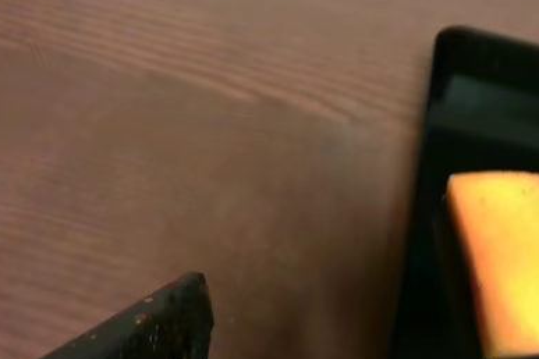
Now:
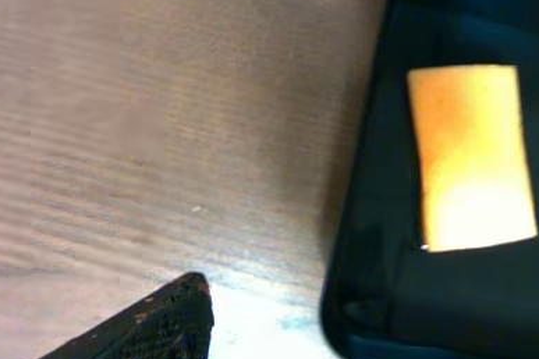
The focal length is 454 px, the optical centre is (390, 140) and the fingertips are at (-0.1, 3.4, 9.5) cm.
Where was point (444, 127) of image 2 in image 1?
[490, 224]
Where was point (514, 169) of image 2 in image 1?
out of view
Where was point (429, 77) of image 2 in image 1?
[469, 179]
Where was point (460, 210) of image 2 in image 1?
[519, 303]
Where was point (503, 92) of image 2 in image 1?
out of view
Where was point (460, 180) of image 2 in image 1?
[513, 274]
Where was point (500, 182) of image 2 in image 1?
out of view
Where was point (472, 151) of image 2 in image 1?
[520, 246]
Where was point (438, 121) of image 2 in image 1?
[482, 219]
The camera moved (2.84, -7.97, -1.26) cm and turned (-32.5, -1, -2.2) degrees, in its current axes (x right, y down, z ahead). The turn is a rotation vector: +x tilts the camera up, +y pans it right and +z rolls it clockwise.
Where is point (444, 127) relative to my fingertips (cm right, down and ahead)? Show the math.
Match in image 1: (490, 224)
Lens distortion: small
Without the rotation = (490, 224) rotated by (32.5, 1, 2.2) degrees = (506, -39)
Disparity in y = -39 - 127 = -166 px
Pixels from centre = -39 - 140 = -179 px
Depth = (focal length · move down - pixels from centre · move ahead) / disparity = (454 · (-7.97) - (-179) · (-1.26)) / (-166) = (-3618.38 - 225.54) / (-166) = -3843.92 / (-166) = 23.2 cm
Right of the camera = (x - centre x) · depth / focal length = (444 - 390) · 23.2 / 454 = 2.8 cm
Down from the camera = (y - centre y) · depth / focal length = (127 - 140) · 23.2 / 454 = -0.7 cm
From the fingertips = (right, down, depth) - fingertips = (2.8, -0.7, 23.2) - (-0.1, 3.4, 9.5) = (2.9, -4.1, 13.7) cm
Between the fingers? no
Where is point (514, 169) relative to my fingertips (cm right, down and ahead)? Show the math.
Match in image 1: out of view, so can't triangulate
Estimated depth ≈ 23.6 cm
Right of the camera = (x - centre x) · depth / focal length = (514 - 390) · 23.6 / 454 = 6.4 cm
Down from the camera = (y - centre y) · depth / focal length = (169 - 140) · 23.6 / 454 = 1.5 cm
From the fingertips = (right, down, depth) - fingertips = (6.4, 1.5, 23.6) - (-0.1, 3.4, 9.5) = (6.5, -1.9, 14.1) cm
Between the fingers? no
